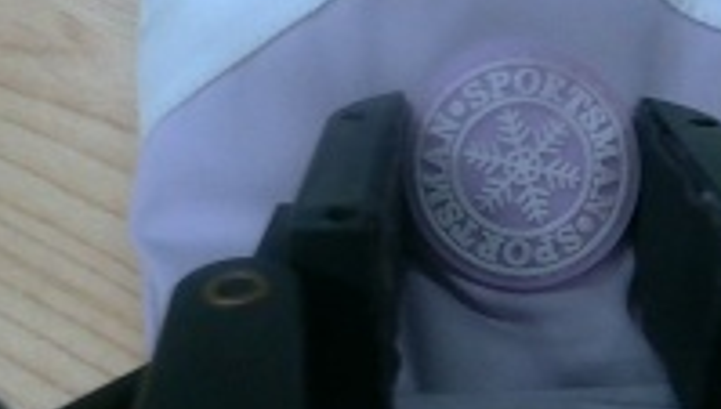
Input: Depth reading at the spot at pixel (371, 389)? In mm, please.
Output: 77 millimeters
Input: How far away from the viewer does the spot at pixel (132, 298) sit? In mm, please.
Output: 124 millimeters
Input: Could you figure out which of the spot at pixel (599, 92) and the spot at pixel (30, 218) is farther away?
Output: the spot at pixel (30, 218)
